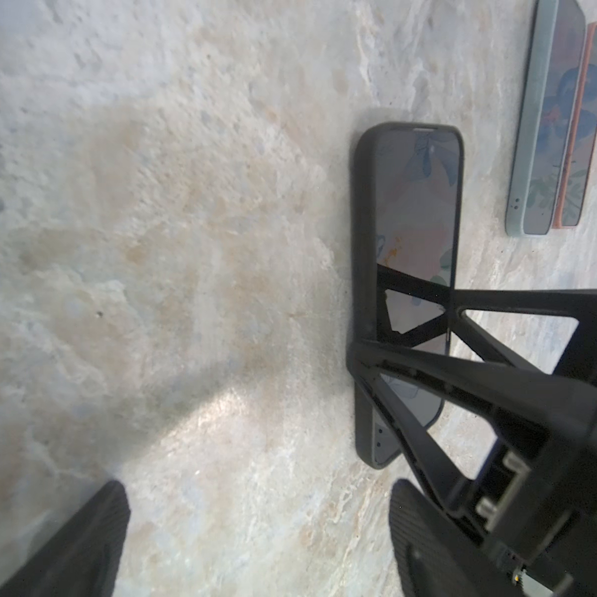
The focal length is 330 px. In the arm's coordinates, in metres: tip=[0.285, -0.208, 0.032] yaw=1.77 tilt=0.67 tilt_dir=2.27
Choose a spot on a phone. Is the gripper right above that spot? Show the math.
Phone: pixel (592, 79)
Going straight down, the gripper lands at: (211, 453)
Gap right in the image ≈ 0.361 m
Gap up in the image ≈ 0.196 m
Image right, in the arm's axes = (cos(yaw), sin(yaw)) = (cos(1.77), sin(1.77)) = (-0.198, 0.980)
Image up, in the arm's axes = (-sin(yaw), cos(yaw)) = (-0.980, -0.198)
Move = gap right × image right + gap up × image up = 0.361 × (-0.198, 0.980) + 0.196 × (-0.980, -0.198) = (-0.264, 0.315) m
New position = tip + move = (0.285, -0.208) + (-0.264, 0.315) = (0.021, 0.107) m
Distance to move = √((-0.264)² + 0.315²) = 0.411 m
Lined up (within 0.02 m)? 0.411 ≥ 0.02, so no
